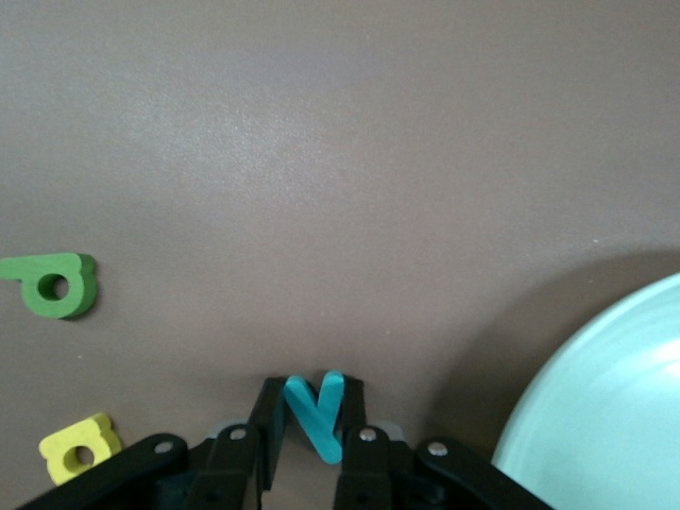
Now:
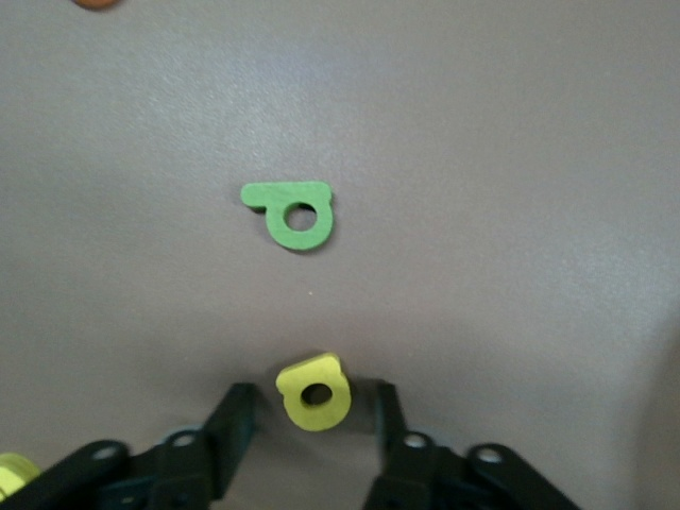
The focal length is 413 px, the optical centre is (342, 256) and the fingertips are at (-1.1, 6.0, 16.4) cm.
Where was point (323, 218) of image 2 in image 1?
[74, 287]
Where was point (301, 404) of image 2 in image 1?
[65, 467]
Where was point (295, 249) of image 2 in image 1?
[53, 317]
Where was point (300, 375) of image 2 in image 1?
[62, 439]
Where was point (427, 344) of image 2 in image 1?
[195, 399]
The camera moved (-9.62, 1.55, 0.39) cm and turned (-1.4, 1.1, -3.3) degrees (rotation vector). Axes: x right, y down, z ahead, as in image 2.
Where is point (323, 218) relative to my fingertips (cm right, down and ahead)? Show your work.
Match in image 1: (74, 287)
Lens distortion: small
With the camera's turn undone = (74, 287) rotated by (1.4, -1.1, 3.3) degrees = (62, 261)
Shift in x = 62 - 323 = -261 px
Pixels from centre = 62 - 342 = -280 px
Depth = (focal length * move right - pixels from centre * move ahead) / shift = (413 * (-9.62) - (-280) * 0.39) / (-261) = (-3973.06 - (-109.2)) / (-261) = -3863.86 / (-261) = 14.8 cm
Right of the camera = (x - centre x) * depth / focal length = (323 - 342) * 14.8 / 413 = -0.7 cm
Down from the camera = (y - centre y) * depth / focal length = (218 - 256) * 14.8 / 413 = -1.4 cm
Offset = (right, down, depth) - fingertips = (-0.7, -1.4, 14.8) - (-1.1, 6.0, 16.4) = (0.4, -7.4, -1.6) cm
Between the fingers? no
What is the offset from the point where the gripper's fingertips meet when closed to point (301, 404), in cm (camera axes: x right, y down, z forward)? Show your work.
Match in image 1: (65, 467)
Lens distortion: small
With the camera's turn undone = (65, 467) rotated by (1.4, -1.1, 3.3) degrees = (45, 441)
Shift in x = 45 - 301 = -256 px
Pixels from centre = 45 - 342 = -297 px
Depth = (focal length * move right - pixels from centre * move ahead) / shift = (413 * (-9.62) - (-297) * 0.39) / (-256) = (-3973.06 - (-115.83)) / (-256) = -3857.23 / (-256) = 15.1 cm
Right of the camera = (x - centre x) * depth / focal length = (301 - 342) * 15.1 / 413 = -1.5 cm
Down from the camera = (y - centre y) * depth / focal length = (404 - 256) * 15.1 / 413 = 5.4 cm
Offset = (right, down, depth) - fingertips = (-1.5, 5.4, 15.1) - (-1.1, 6.0, 16.4) = (-0.4, -0.6, -1.3) cm
Between the fingers? yes
